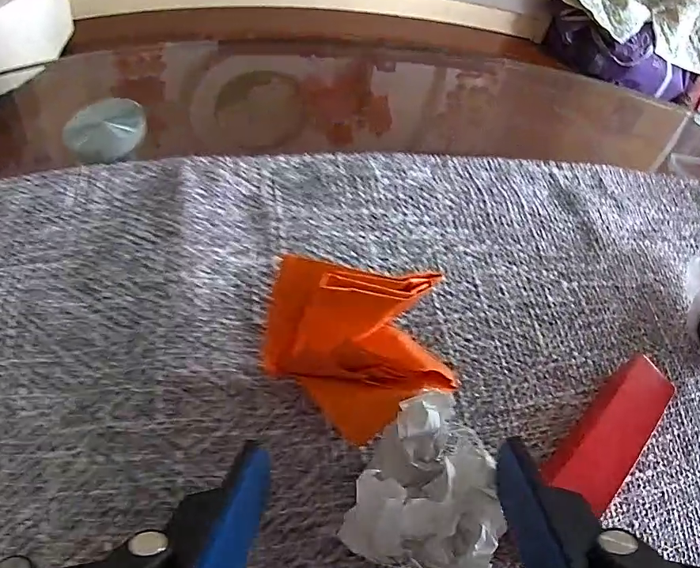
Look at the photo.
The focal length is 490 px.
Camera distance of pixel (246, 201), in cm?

roughly 18.4 cm

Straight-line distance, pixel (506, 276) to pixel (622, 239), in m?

roughly 0.076 m

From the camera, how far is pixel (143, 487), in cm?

roughly 12.0 cm

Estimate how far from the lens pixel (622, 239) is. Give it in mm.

roughly 208 mm

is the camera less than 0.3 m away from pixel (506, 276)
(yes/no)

yes

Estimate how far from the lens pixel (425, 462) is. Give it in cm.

roughly 10.7 cm

